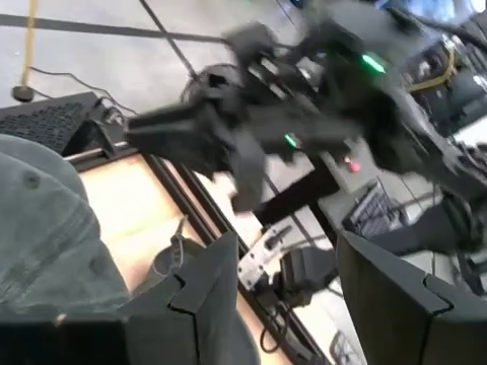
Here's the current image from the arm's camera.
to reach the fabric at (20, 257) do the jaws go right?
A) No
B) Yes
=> A) No
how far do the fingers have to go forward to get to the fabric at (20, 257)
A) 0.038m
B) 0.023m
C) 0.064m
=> C) 0.064m
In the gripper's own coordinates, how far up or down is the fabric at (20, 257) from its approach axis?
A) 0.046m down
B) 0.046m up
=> A) 0.046m down
